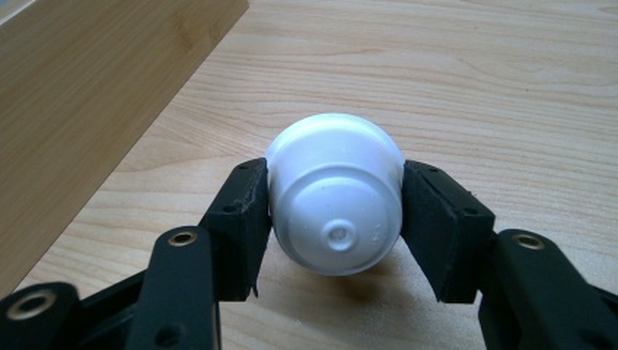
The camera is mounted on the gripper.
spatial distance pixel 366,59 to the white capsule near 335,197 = 132 millimetres
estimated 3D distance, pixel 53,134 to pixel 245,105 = 88 millimetres
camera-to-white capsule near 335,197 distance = 81 millimetres
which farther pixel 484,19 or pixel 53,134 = pixel 484,19
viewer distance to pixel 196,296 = 53 millimetres
